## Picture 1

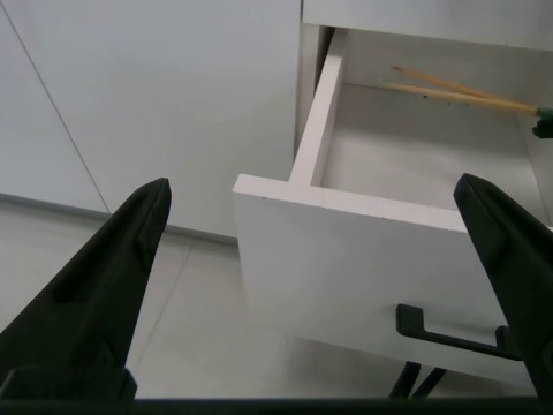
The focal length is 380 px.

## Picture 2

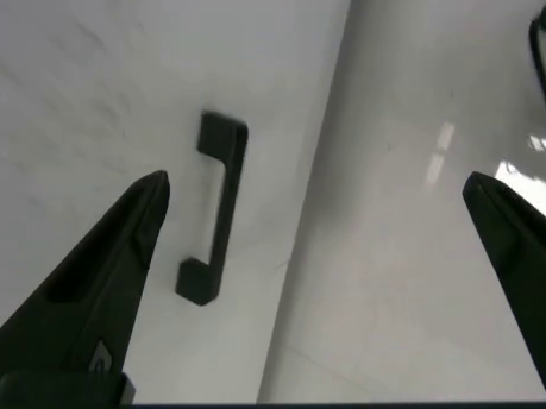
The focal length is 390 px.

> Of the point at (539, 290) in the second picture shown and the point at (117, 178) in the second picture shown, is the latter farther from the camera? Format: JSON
{"result": true}
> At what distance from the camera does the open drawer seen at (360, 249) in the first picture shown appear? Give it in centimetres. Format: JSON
{"result_cm": 26.7}
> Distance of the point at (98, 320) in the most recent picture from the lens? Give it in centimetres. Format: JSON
{"result_cm": 8.0}
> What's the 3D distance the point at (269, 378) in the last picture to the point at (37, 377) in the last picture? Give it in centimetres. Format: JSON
{"result_cm": 64.9}
